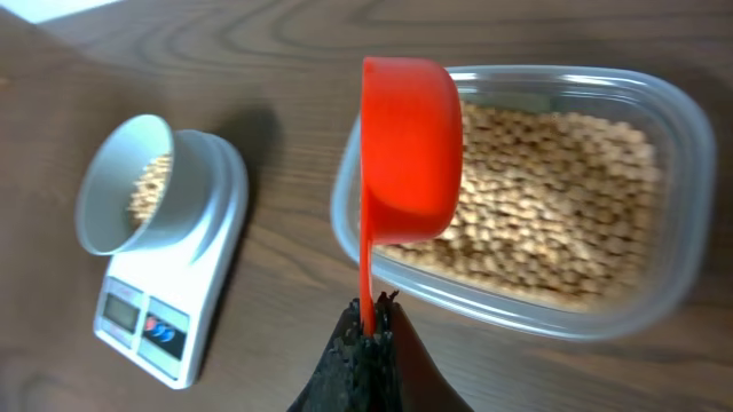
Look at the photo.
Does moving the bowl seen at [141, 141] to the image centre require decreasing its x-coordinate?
no

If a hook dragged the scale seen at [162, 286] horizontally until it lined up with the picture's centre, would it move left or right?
right

